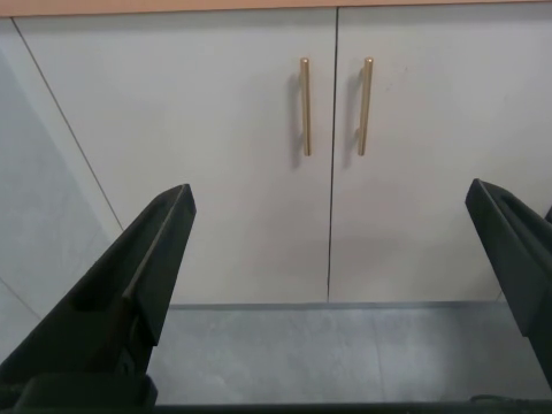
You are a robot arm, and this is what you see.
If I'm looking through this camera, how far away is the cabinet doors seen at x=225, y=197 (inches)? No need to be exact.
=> 25 inches
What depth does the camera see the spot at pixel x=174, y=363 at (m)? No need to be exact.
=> 0.90 metres
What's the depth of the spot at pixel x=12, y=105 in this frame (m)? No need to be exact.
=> 0.52 metres
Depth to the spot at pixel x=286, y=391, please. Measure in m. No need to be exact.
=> 0.84 metres
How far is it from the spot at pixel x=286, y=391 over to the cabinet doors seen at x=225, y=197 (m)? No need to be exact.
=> 0.49 metres
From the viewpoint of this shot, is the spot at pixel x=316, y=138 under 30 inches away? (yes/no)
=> Yes
